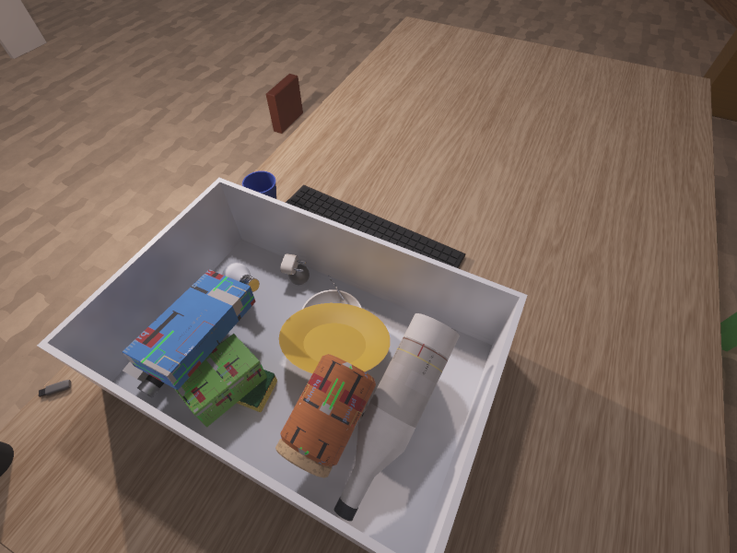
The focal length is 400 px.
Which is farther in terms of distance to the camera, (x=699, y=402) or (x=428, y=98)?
(x=428, y=98)

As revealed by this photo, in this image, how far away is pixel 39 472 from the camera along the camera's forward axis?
2.053ft

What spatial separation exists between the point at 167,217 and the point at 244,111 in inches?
33.54

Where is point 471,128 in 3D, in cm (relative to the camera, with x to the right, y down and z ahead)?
(29.7, -42.8, 115.6)

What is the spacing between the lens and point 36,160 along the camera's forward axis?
6.546 ft

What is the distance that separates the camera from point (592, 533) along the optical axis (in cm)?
58.1

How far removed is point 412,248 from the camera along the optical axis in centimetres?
87.1

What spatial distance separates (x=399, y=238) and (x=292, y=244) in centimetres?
23.6

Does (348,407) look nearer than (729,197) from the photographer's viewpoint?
Yes

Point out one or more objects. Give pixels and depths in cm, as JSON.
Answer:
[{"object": "bulb", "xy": [241, 275], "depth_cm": 71.9}, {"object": "jar", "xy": [325, 416], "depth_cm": 51.2}, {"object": "bottle", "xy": [397, 405], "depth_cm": 56.0}, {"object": "box", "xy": [221, 380], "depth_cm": 61.1}]

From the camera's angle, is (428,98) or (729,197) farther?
(729,197)

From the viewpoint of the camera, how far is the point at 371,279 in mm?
777

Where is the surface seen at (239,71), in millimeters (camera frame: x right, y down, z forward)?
(-812, -1286, 2508)

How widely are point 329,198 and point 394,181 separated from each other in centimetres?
18.2

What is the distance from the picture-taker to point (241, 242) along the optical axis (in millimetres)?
897

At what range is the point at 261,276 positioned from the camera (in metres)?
0.844

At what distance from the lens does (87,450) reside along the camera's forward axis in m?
0.645

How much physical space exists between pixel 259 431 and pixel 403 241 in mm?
477
